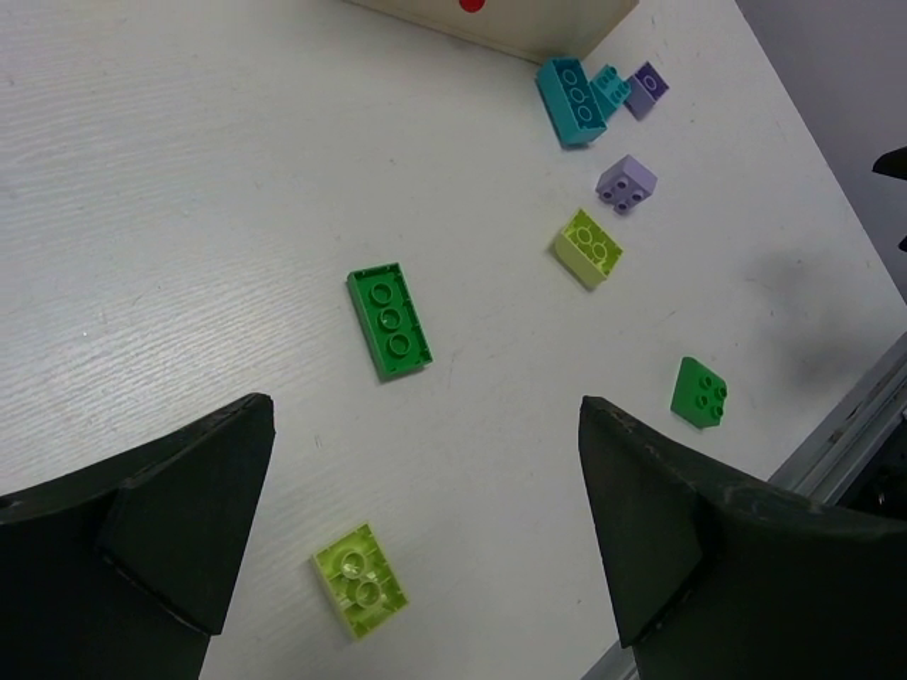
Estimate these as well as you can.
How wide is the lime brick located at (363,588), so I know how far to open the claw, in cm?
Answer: 3.2cm
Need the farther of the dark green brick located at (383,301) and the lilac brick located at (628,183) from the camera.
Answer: The lilac brick
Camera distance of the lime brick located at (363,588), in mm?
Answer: 276mm
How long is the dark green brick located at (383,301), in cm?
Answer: 6.5cm
